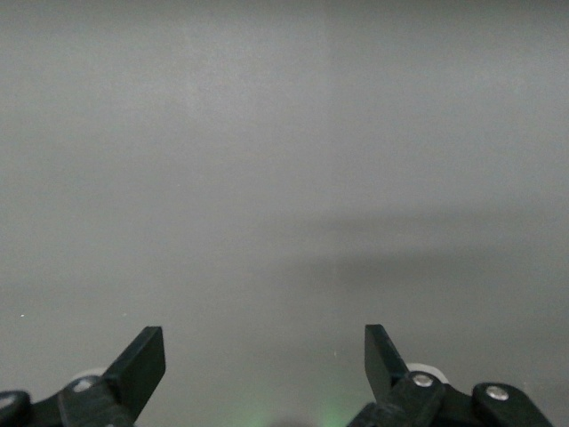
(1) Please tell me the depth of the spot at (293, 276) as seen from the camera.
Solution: 59.4 cm
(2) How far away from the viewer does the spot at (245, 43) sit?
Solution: 51.2 cm
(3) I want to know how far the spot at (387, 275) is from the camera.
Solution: 59.2 cm
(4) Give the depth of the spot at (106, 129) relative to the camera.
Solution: 54.1 cm
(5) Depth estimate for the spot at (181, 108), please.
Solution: 53.3 cm
